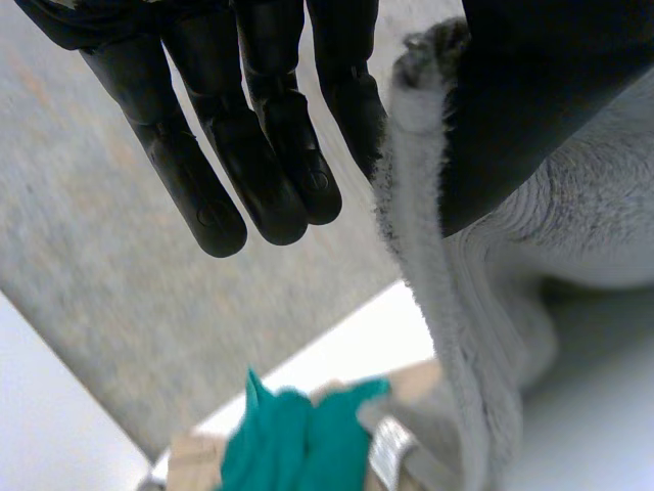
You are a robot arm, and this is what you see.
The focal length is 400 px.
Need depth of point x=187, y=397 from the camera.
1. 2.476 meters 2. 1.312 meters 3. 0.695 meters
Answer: 3. 0.695 meters
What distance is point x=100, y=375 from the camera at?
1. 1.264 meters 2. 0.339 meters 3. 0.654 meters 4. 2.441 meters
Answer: 3. 0.654 meters
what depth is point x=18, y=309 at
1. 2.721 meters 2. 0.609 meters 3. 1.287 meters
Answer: 2. 0.609 meters
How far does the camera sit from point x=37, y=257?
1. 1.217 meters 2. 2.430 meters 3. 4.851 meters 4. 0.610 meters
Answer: 4. 0.610 meters
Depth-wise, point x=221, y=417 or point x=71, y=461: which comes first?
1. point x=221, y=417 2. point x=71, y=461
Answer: 2. point x=71, y=461
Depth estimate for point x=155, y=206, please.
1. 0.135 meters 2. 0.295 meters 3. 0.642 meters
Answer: 3. 0.642 meters
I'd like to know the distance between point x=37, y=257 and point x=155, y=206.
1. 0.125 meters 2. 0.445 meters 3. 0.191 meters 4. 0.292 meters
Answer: 3. 0.191 meters
